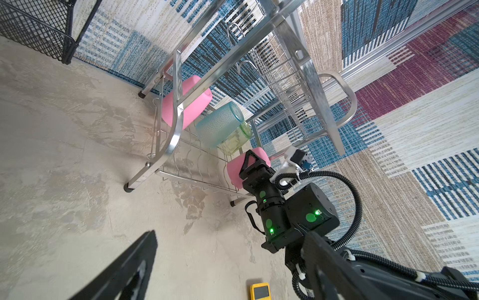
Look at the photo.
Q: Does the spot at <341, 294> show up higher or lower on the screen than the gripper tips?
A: The spot at <341, 294> is lower in the photo.
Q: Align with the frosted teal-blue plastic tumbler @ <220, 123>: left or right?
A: Going by the photo, left.
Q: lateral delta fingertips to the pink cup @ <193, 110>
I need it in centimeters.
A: 7.3 cm to the left or so.
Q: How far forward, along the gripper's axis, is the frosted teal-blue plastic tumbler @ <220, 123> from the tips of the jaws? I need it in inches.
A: 13.0 in in the pointing direction.
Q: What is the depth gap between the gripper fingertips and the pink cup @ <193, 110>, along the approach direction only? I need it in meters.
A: The pink cup @ <193, 110>: 0.291 m.
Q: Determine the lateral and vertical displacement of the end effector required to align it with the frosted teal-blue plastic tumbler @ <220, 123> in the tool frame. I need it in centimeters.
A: Shift 1.9 cm to the left and 5.2 cm down.
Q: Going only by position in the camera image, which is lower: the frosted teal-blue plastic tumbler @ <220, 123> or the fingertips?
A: In the camera image, the fingertips appear lower than the frosted teal-blue plastic tumbler @ <220, 123>.
